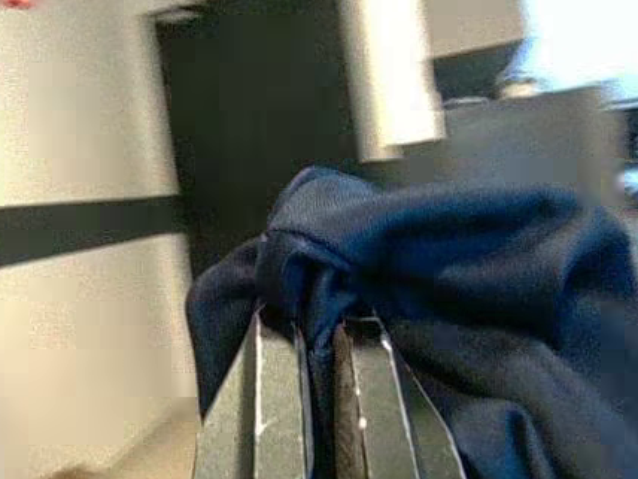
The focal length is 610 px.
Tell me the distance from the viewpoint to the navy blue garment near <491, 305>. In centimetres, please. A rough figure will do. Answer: 10
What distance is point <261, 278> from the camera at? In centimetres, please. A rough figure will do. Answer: 9
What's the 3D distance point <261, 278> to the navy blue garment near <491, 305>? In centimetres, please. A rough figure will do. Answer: 4
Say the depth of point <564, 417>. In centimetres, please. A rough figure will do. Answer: 9
